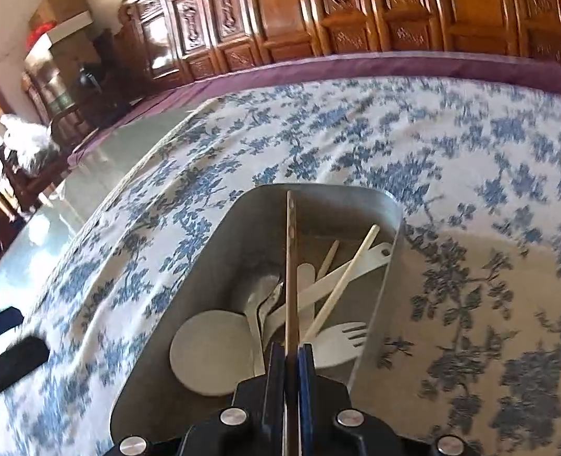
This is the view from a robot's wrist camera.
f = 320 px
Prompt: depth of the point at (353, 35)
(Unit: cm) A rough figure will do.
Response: 99 cm

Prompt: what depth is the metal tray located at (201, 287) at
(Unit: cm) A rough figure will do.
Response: 21 cm

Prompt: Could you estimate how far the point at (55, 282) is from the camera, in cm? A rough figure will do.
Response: 37 cm

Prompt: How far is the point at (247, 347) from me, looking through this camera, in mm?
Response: 193 mm

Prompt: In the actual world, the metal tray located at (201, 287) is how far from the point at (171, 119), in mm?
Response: 564 mm

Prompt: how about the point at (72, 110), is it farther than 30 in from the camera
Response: Yes

